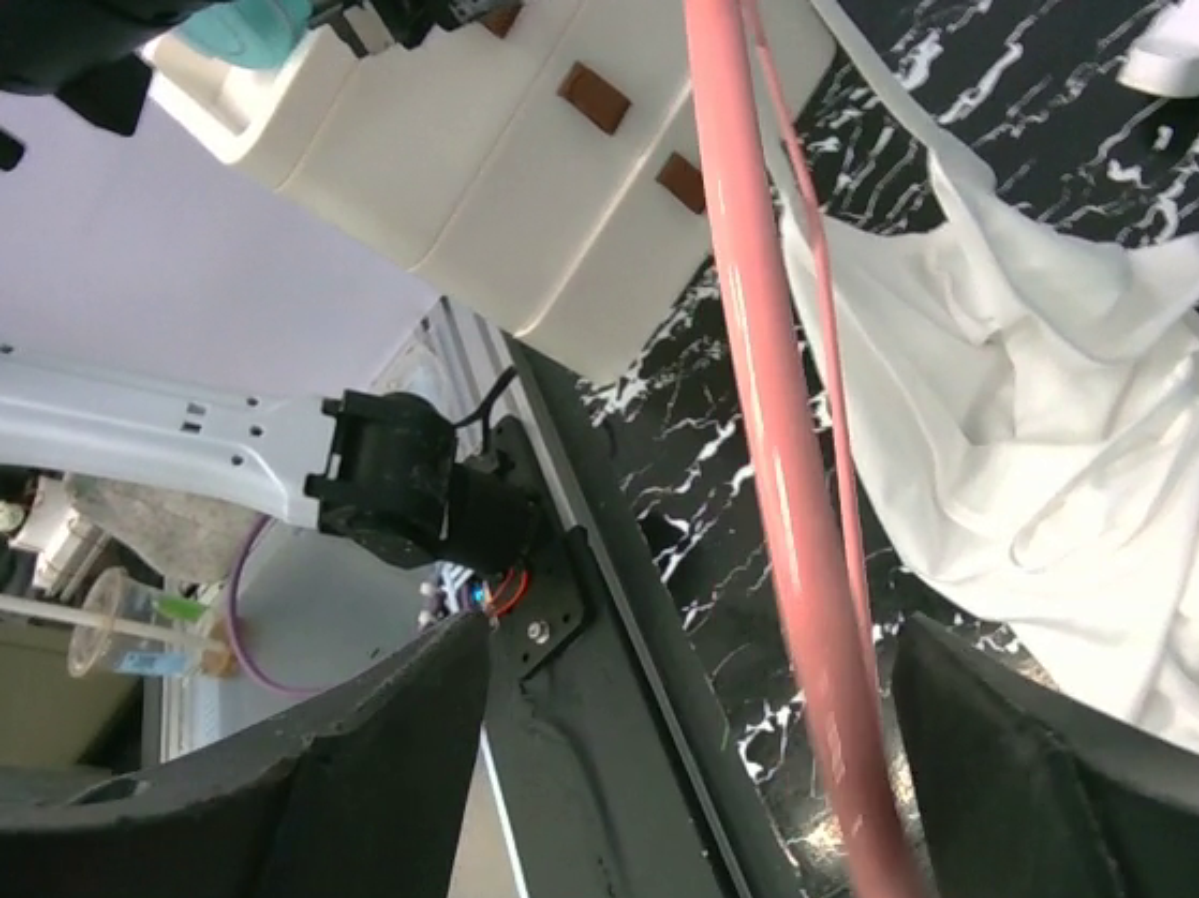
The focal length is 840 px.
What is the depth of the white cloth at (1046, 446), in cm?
32.7
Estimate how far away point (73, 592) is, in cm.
121.5
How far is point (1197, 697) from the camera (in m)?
0.28
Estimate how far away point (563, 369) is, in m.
0.61
